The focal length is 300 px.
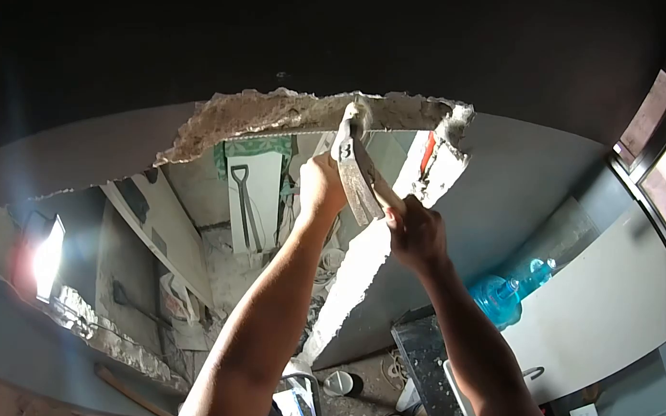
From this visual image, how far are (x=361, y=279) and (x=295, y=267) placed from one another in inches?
21.37

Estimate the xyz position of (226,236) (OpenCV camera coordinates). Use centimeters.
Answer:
(-115.6, 29.7, 304.7)

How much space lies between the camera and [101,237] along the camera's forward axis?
1213 millimetres

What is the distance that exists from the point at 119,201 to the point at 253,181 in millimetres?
1337

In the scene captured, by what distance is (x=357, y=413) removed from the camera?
1957 mm

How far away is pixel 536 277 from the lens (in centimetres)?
132.5

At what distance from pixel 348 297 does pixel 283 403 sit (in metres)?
0.490

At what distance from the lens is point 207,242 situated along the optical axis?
3027mm

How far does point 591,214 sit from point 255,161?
2326 millimetres

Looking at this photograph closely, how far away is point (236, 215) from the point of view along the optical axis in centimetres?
245.9

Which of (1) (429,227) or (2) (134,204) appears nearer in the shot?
(1) (429,227)

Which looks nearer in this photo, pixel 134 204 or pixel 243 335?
pixel 243 335

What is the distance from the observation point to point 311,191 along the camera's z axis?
428 mm

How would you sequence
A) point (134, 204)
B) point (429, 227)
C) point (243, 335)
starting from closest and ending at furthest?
1. point (243, 335)
2. point (429, 227)
3. point (134, 204)

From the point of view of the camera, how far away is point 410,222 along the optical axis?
40.0 cm

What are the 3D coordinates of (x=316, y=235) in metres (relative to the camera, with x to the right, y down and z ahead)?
(-0.022, 0.038, 0.403)

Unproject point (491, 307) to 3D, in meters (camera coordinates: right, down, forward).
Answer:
(0.751, 0.461, 1.190)

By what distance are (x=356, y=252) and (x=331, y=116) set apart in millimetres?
510

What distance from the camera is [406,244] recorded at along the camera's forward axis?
0.403m

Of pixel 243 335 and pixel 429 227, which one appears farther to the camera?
pixel 429 227

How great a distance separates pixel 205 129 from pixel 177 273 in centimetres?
184.3

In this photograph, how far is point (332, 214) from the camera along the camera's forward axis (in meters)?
0.420

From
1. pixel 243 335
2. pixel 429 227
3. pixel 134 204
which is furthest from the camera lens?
pixel 134 204
